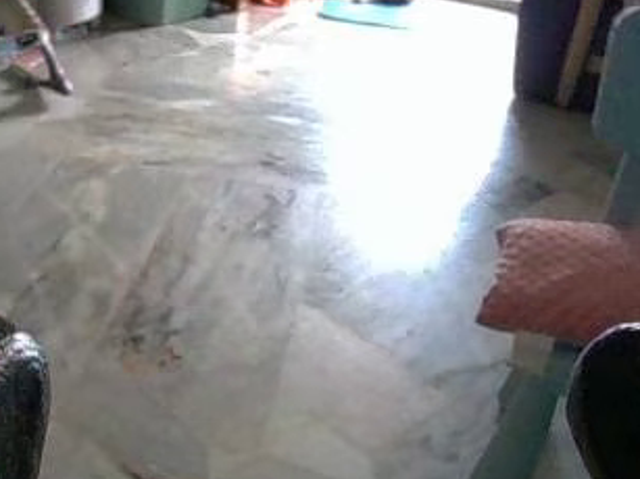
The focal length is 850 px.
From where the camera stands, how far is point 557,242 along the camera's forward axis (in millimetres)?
1142

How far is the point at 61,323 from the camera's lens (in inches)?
55.76

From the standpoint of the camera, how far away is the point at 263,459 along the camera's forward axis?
1211 mm

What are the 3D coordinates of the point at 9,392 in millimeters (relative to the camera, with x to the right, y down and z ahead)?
(-33, 16, 88)

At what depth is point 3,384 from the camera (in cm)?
8.7

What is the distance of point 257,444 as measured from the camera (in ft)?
4.05

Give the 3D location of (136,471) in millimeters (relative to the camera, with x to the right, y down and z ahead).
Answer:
(-254, 324, 1155)

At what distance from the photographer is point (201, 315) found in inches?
58.81

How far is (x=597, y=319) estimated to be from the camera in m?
1.04

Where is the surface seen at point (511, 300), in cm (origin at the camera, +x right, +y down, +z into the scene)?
(23.5, 7.8, 106.6)

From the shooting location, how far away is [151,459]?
1179mm

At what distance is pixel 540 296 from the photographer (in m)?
1.06
